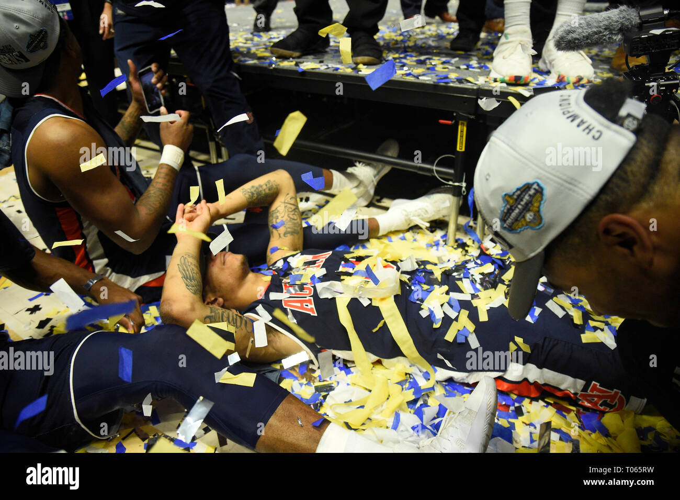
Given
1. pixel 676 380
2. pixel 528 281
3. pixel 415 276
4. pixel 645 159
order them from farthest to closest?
1. pixel 415 276
2. pixel 676 380
3. pixel 528 281
4. pixel 645 159

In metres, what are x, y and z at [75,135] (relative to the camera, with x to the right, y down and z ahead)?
(-0.79, -0.34, 1.28)

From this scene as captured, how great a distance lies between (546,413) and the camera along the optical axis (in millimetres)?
1271

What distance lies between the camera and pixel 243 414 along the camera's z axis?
111 cm

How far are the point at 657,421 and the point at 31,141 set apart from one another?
6.50 feet

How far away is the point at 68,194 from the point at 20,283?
1.20 ft

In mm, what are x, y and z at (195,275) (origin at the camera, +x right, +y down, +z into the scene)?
(-482, 84, 1427)

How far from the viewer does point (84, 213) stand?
1393 millimetres

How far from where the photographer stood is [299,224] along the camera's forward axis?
1.82 m

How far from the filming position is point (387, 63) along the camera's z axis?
1952 millimetres

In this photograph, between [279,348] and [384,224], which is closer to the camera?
[279,348]

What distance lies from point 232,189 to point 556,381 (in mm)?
1548

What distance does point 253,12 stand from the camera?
13.6 feet

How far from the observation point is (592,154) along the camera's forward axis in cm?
66

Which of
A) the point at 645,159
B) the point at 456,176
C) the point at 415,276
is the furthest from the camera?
the point at 456,176

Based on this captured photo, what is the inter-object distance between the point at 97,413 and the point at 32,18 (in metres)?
1.13

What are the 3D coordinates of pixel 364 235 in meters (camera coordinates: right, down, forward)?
(0.11, -0.06, 1.96)

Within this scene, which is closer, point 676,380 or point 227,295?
point 676,380

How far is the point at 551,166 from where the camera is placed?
70cm

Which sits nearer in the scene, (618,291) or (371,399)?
(618,291)

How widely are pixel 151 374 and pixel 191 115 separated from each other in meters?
1.78

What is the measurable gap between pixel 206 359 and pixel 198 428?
11.0 inches

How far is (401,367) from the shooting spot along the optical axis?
141 cm
